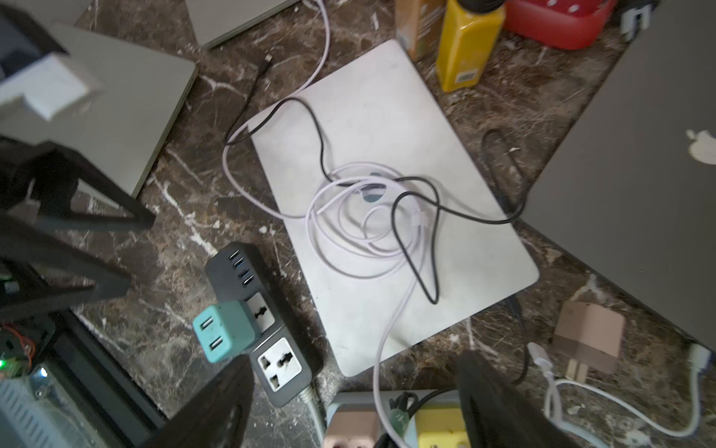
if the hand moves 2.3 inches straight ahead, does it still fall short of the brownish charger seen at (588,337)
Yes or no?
yes
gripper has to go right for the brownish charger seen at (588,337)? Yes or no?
yes
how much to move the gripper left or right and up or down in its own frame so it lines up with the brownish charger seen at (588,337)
right: 7.3 inches, then down: 3.1 inches
